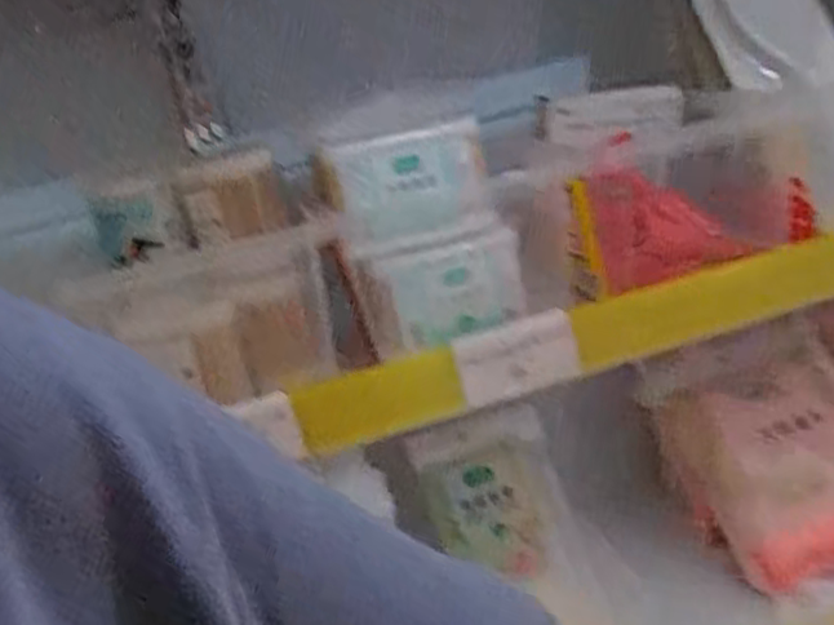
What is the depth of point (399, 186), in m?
0.527
